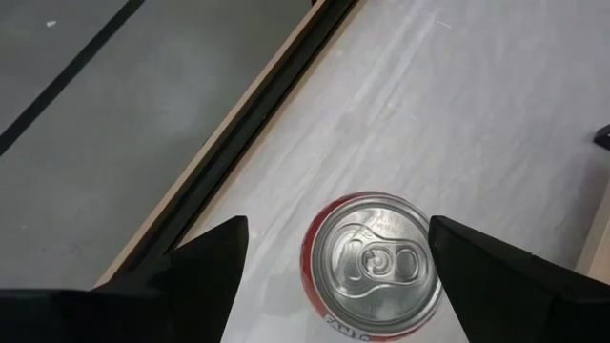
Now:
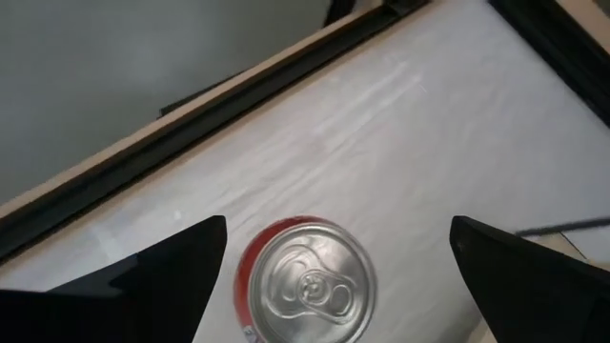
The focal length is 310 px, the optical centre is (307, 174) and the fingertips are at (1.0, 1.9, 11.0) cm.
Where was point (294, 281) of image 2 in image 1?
[355, 260]
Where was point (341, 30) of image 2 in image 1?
[328, 0]
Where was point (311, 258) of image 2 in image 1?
[364, 233]
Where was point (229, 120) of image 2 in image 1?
[254, 133]
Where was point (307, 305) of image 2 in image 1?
[375, 279]
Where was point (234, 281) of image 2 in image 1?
[301, 275]
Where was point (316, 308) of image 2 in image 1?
[386, 279]
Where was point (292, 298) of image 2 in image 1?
[358, 277]
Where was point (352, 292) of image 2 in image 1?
[417, 254]
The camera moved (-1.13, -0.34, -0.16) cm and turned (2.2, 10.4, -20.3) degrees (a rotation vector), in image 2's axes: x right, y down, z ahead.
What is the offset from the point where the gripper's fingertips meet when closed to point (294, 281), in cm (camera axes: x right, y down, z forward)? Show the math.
Match in image 1: (355, 260)
Lens distortion: small
With the camera's turn undone = (355, 260) rotated by (-2.2, -10.4, 20.3) degrees = (265, 274)
Shift in x = 265 − 294 = -29 px
Pixels from centre = 265 − 307 = -42 px
Depth = (focal length × move right − pixels from centre × move ahead) / shift = (310 × (-1.13) − (-42) × (-0.16)) / (-29) = (-350.3 − 6.72) / (-29) = -357.02 / (-29) = 12.3 cm
Right of the camera = (x − centre x) × depth / focal length = (294 − 307) × 12.3 / 310 = -0.5 cm
Down from the camera = (y − centre y) × depth / focal length = (281 − 174) × 12.3 / 310 = 4.2 cm
Offset = (right, down, depth) − fingertips = (-0.5, 4.2, 12.3) − (1.0, 1.9, 11.0) = (-1.5, 2.3, 1.3) cm
Between the fingers? no
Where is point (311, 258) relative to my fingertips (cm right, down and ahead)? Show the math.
Match in image 1: (364, 233)
Lens distortion: small
With the camera's turn undone = (364, 233) rotated by (-2.2, -10.4, 20.3) degrees = (283, 251)
Shift in x = 283 − 311 = -28 px
Pixels from centre = 283 − 307 = -24 px
Depth = (focal length × move right − pixels from centre × move ahead) / shift = (310 × (-1.13) − (-24) × (-0.16)) / (-28) = (-350.3 − 3.84) / (-28) = -354.14 / (-28) = 12.6 cm
Right of the camera = (x − centre x) × depth / focal length = (311 − 307) × 12.6 / 310 = 0.2 cm
Down from the camera = (y − centre y) × depth / focal length = (258 − 174) × 12.6 / 310 = 3.4 cm
Offset = (right, down, depth) − fingertips = (0.2, 3.4, 12.6) − (1.0, 1.9, 11.0) = (-0.8, 1.5, 1.6) cm
Between the fingers? no
